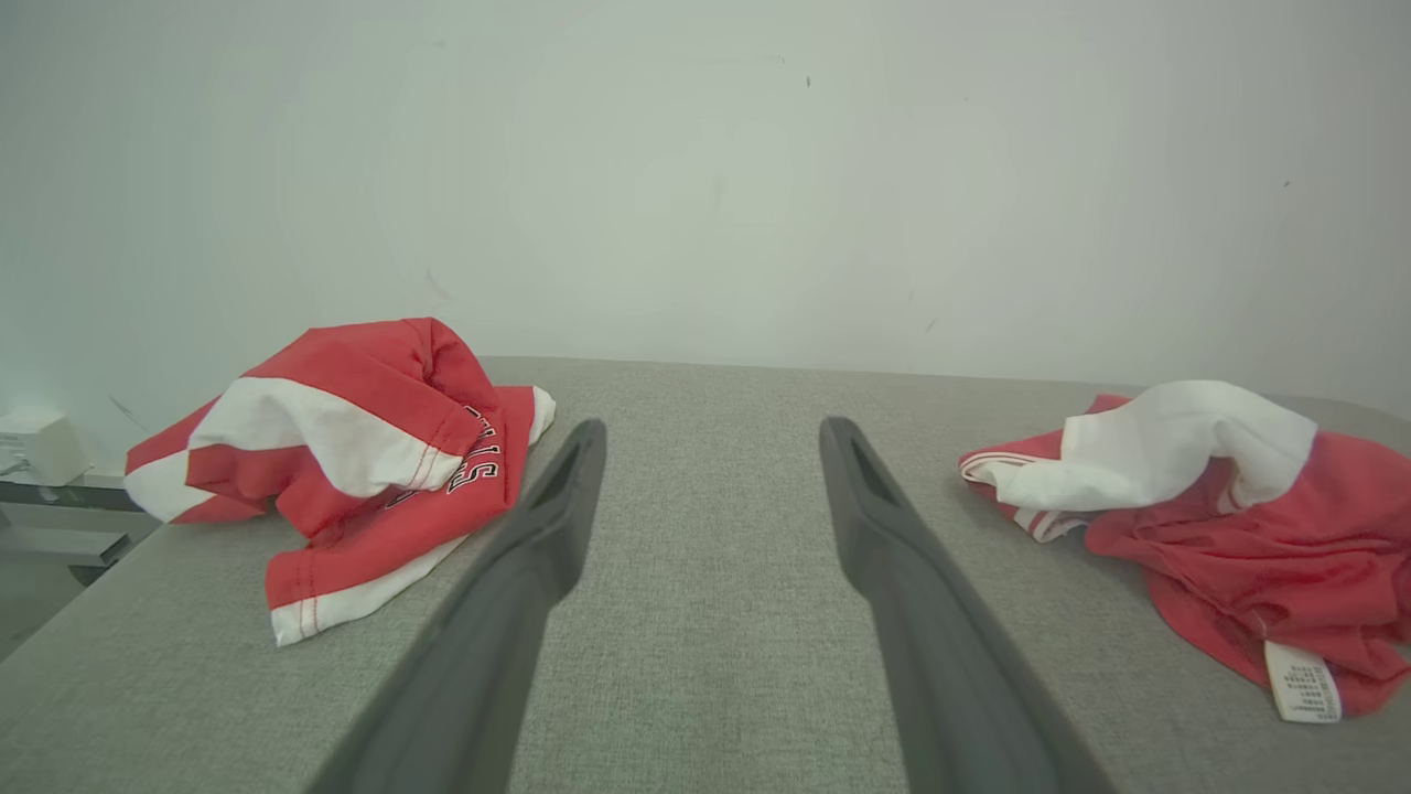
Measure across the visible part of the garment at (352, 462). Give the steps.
Physical size ≈ 12.9 cm
Edges: (276, 354), (428, 571)
Size in the image = √((428 - 276)² + (571 - 354)²) = 265 px
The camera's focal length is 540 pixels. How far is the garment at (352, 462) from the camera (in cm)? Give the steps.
Distance from the camera = focal length × physical size / size in the image = 540 × 12.9 / 265 = 26.3 cm
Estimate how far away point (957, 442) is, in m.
0.374
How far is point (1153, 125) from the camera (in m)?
0.546
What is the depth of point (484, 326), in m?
0.635
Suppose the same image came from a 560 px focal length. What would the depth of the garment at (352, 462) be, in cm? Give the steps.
Distance from the camera = focal length × physical size / size in the image = 560 × 12.9 / 265 = 27.3 cm
